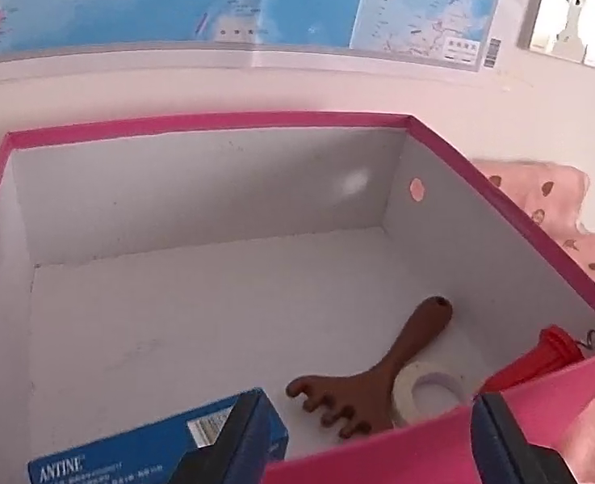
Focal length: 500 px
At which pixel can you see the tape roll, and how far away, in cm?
(429, 392), 28.6 centimetres
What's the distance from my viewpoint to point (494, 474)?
8.6 centimetres.
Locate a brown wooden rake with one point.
(361, 388)
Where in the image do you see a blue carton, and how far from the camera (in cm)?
(127, 460), 16.9 centimetres
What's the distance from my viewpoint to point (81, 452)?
Depth: 16.7 centimetres.
